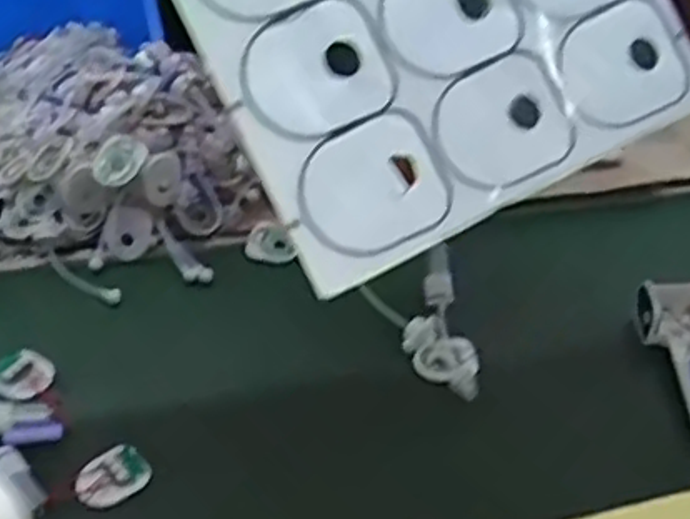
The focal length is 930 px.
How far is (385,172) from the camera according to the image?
343 mm

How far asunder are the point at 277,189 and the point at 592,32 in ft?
0.476

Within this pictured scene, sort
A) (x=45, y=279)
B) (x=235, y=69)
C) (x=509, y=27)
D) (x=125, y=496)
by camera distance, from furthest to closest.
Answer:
(x=45, y=279) > (x=125, y=496) > (x=509, y=27) > (x=235, y=69)

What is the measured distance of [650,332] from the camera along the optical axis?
0.923m

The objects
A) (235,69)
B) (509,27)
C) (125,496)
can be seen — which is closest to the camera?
(235,69)

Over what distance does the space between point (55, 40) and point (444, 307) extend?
4.113ft

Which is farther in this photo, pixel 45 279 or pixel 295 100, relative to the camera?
pixel 45 279

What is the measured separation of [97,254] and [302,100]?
756 millimetres

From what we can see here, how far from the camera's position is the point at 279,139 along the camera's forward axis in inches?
13.11

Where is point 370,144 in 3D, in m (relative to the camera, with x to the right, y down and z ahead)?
(0.009, -0.042, 0.342)

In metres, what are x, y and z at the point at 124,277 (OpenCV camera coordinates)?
(-0.250, 0.021, 1.052)

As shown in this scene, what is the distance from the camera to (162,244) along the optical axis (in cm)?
104.7

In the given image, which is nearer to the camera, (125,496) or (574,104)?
(574,104)

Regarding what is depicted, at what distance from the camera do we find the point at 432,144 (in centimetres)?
34.8

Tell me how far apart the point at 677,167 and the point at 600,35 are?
0.771 m

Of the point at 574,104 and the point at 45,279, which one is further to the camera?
the point at 45,279

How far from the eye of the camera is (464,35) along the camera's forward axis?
35.8cm

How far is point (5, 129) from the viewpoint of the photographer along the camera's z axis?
1165mm

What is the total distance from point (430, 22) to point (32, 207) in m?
0.803

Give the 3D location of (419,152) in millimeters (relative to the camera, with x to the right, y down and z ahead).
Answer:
(27, -39, 345)

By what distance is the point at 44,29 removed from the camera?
193.6 centimetres

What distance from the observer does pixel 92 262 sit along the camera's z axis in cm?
104.4

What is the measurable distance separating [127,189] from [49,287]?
0.138 meters
